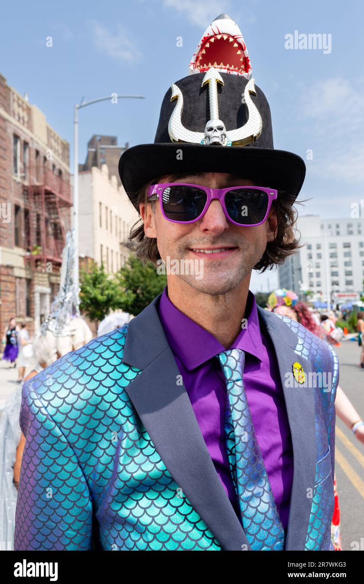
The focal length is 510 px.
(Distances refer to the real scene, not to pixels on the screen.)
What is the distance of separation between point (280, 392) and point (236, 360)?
207mm

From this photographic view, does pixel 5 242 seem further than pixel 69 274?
Yes

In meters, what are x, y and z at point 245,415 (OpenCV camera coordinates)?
(0.18, 0.35, 1.42)

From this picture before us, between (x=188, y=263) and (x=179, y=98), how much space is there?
512 mm

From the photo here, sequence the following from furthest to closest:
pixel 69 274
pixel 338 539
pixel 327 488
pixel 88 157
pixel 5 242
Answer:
pixel 88 157 > pixel 5 242 > pixel 69 274 > pixel 338 539 > pixel 327 488

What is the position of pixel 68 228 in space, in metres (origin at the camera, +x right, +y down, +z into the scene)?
(-7.42, -4.20, 33.10)

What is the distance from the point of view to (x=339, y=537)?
311cm

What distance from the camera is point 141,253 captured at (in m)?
2.32

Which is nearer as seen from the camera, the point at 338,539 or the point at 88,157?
the point at 338,539

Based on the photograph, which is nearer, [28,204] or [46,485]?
[46,485]

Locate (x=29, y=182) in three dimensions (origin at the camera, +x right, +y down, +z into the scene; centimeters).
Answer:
(-806, -577, 2668)

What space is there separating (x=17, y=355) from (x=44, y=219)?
9.61 meters

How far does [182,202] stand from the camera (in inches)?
59.4

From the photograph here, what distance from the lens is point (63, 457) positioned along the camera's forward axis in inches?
53.1

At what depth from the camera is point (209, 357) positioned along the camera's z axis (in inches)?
59.3

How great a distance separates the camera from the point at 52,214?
97.8ft

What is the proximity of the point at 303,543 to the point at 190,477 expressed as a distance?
15.4 inches

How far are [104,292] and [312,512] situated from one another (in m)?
24.2

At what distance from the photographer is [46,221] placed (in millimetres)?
29173

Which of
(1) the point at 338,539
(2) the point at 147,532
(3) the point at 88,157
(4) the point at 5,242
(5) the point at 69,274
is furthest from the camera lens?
(3) the point at 88,157

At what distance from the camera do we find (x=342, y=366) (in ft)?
59.3

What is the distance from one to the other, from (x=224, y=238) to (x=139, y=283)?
28.4 m

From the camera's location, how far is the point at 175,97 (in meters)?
1.57
